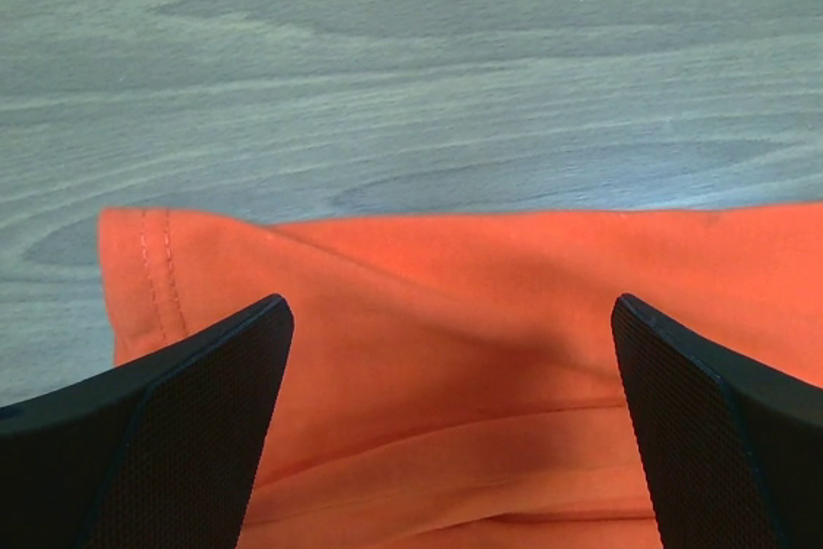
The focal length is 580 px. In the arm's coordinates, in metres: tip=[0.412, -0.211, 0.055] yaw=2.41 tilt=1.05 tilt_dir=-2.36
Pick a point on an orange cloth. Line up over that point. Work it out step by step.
Orange cloth: pixel (450, 441)
Where the gripper would land: (445, 311)
Gap right in the image ~ 0.002 m
Gap up in the image ~ -0.036 m
Image right, in the arm's axes = (cos(yaw), sin(yaw)) = (cos(2.41), sin(2.41)) = (-0.744, 0.668)
Image up, in the arm's axes = (-sin(yaw), cos(yaw)) = (-0.668, -0.744)
Move = gap right * image right + gap up * image up = 0.002 * (-0.744, 0.668) + (-0.036) * (-0.668, -0.744) = (0.023, 0.028) m
New position = tip + move = (0.412, -0.211) + (0.023, 0.028) = (0.435, -0.183) m
Distance to move = sqrt(0.023**2 + 0.028**2) = 0.036 m
Lined up before moving (within 0.02 m)? 0.036 >= 0.02, so no
